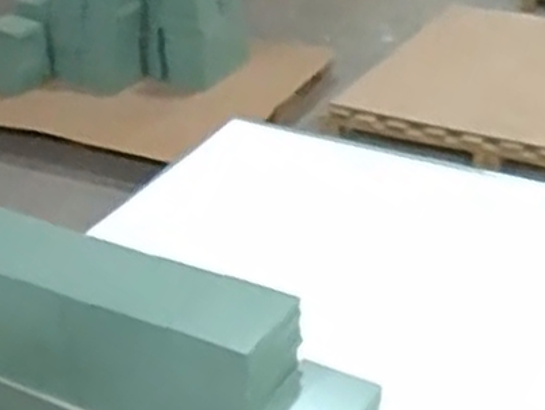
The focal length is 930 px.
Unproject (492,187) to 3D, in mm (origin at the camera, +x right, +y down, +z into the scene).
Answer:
(500, -39, 2126)

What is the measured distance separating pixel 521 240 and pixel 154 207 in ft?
2.810

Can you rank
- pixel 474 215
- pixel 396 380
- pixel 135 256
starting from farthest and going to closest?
pixel 474 215 > pixel 396 380 > pixel 135 256

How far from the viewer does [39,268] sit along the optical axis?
61.94 inches

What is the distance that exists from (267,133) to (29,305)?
3.080 ft

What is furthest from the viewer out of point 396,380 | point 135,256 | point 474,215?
point 474,215

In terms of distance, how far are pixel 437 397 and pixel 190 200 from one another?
816mm

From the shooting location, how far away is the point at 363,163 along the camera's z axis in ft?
7.444

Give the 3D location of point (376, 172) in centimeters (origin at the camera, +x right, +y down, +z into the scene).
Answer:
(24.8, -7.7, 223.6)

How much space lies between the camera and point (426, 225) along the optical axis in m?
2.141

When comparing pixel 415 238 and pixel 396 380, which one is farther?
pixel 415 238

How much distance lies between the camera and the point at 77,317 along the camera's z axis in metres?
1.562

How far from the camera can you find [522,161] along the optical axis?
2.704 meters

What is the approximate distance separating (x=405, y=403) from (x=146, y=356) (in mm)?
511

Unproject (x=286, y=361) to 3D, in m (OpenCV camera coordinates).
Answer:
(0.021, 0.248, 1.456)

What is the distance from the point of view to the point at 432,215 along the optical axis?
214.7cm

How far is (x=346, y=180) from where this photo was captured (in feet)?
7.352

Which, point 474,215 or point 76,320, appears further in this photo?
point 474,215

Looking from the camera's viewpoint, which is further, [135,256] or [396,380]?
[396,380]

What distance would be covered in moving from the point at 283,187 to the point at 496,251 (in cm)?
53.5

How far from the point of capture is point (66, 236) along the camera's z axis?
1573mm

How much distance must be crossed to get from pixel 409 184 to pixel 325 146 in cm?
25.3

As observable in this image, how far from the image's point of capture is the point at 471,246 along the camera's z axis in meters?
2.085
